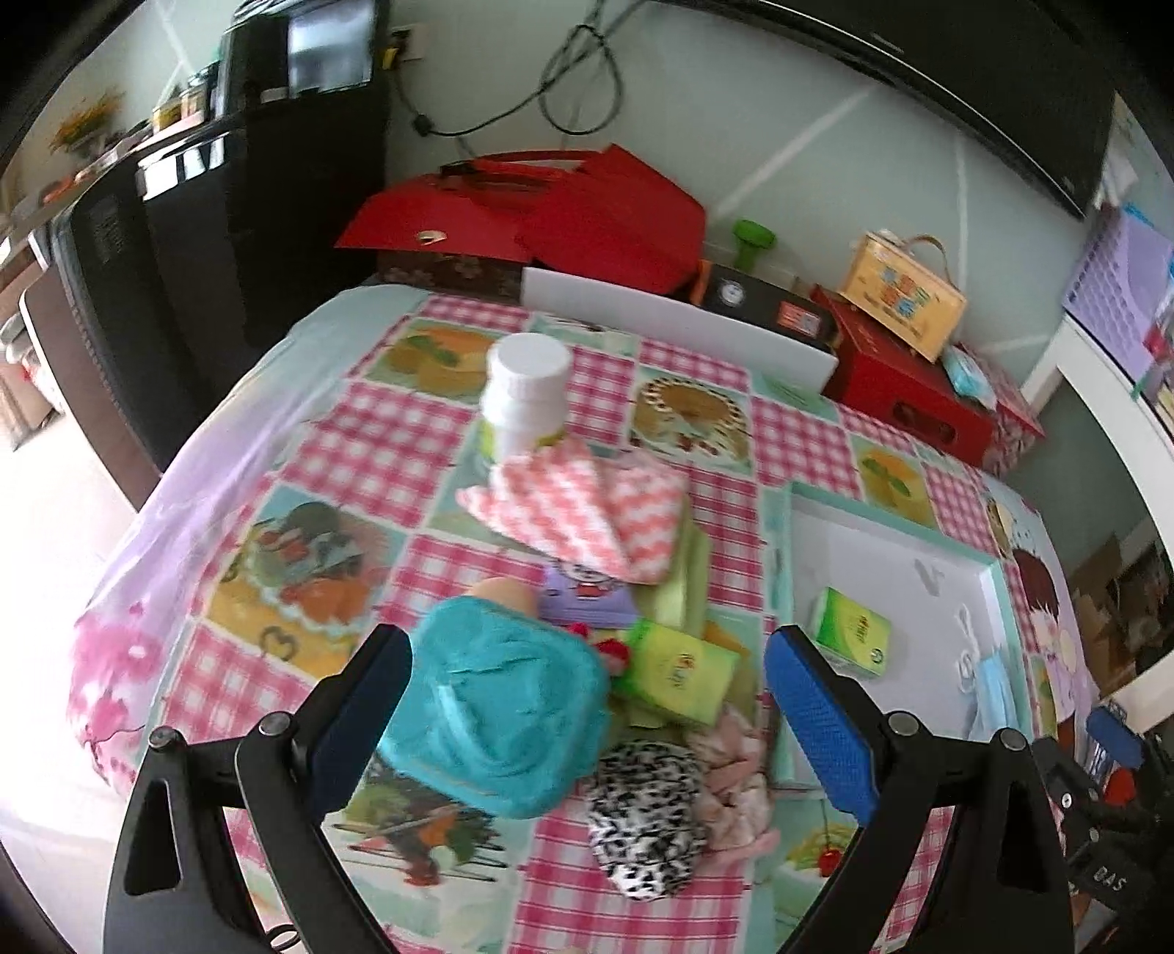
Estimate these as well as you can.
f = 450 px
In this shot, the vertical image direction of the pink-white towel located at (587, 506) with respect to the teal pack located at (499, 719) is up.
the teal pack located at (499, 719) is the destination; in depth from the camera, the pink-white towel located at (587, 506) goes closer
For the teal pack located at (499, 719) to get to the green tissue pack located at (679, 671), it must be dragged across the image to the right.
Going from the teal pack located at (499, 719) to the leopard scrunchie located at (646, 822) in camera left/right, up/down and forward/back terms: 5.9 centimetres right, 6.6 centimetres down and 1.8 centimetres forward.
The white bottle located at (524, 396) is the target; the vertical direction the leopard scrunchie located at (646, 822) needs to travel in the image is up.
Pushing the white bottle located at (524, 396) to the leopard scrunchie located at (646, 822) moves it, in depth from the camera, closer
